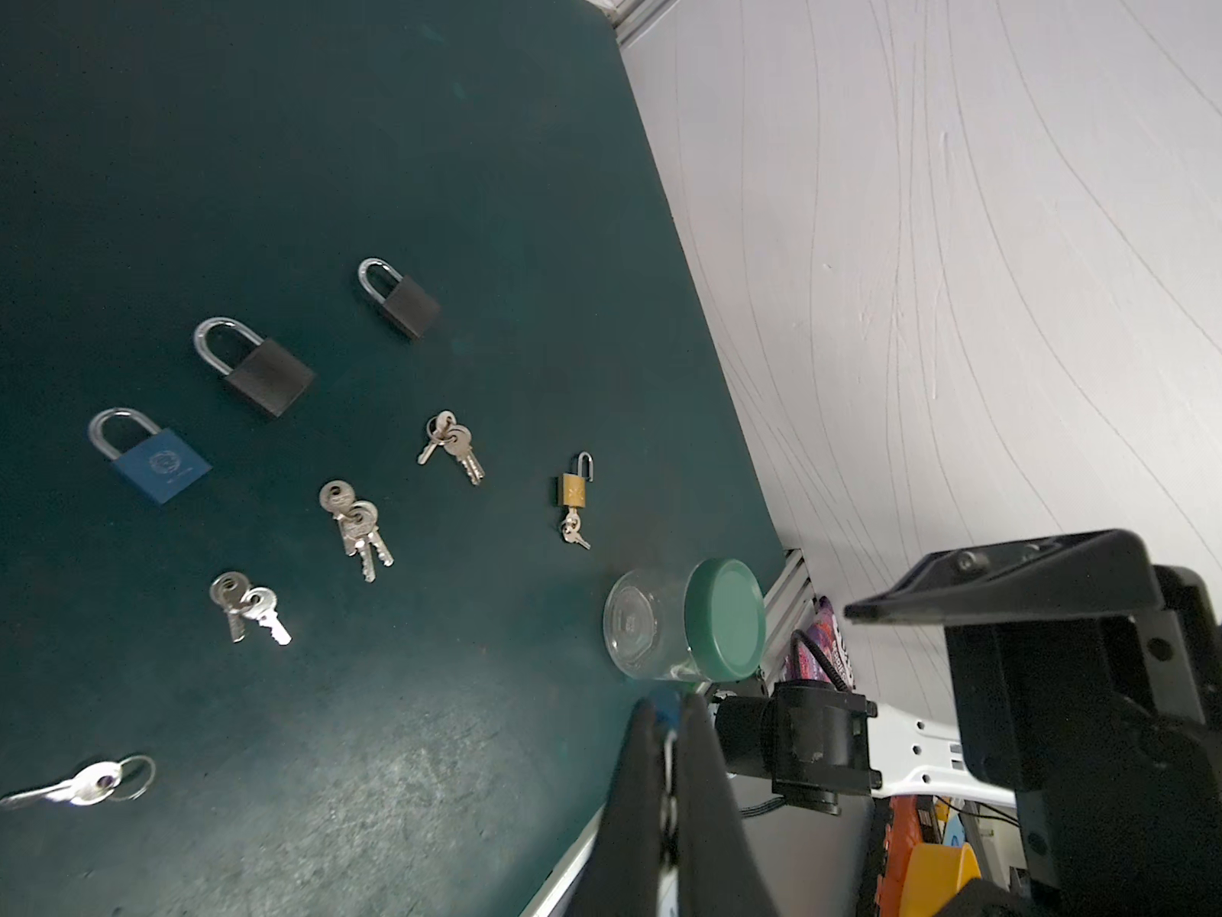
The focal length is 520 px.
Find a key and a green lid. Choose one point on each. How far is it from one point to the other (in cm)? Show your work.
Key: at (457, 441), depth ≈ 35.2 cm
Green lid: at (722, 597), depth ≈ 37.2 cm
Offset across the image ≈ 21.1 cm
Depth offset = 37.2 − 35.2 = 2.0 cm
Straight-line distance = √(offset across the image² + depth offset²) = √(21.1² + 2.0²) = 21.2 cm
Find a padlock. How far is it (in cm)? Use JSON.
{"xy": [269, 377], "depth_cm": 26.9}
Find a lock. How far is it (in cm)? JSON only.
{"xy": [412, 307], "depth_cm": 34.2}
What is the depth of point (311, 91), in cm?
33.2
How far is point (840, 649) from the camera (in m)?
0.727
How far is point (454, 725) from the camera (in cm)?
31.4
